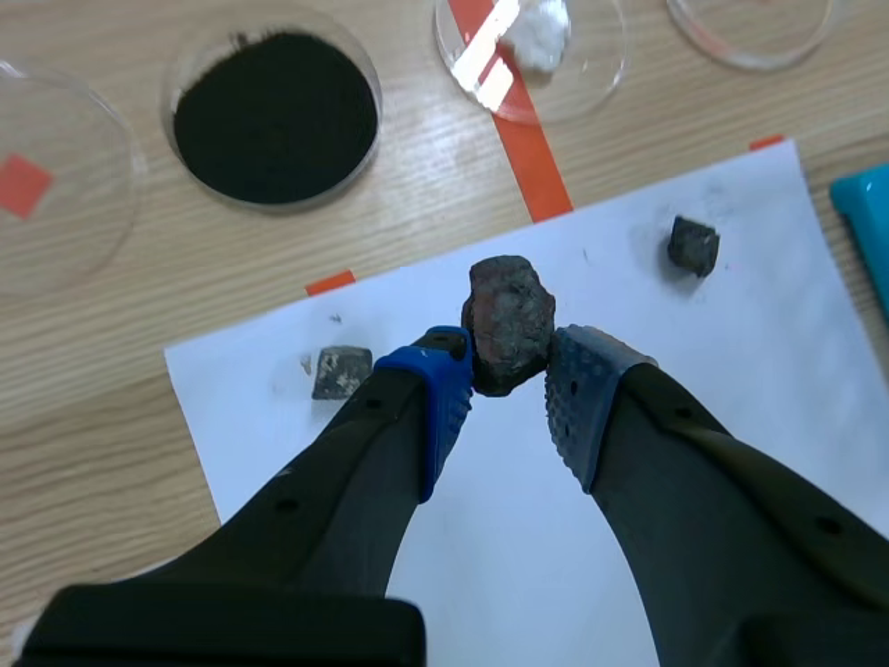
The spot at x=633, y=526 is 11.9 centimetres above the table.
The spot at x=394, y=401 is 11.5 centimetres above the table.
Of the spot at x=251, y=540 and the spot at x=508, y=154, the spot at x=508, y=154 is lower.
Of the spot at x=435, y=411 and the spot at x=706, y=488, the spot at x=435, y=411 is lower.
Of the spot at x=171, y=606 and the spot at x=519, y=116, the spot at x=171, y=606 is higher.
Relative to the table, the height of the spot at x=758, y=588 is 15.7 centimetres.
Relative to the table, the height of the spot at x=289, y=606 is 16.8 centimetres.
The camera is 22.6 centimetres above the table.
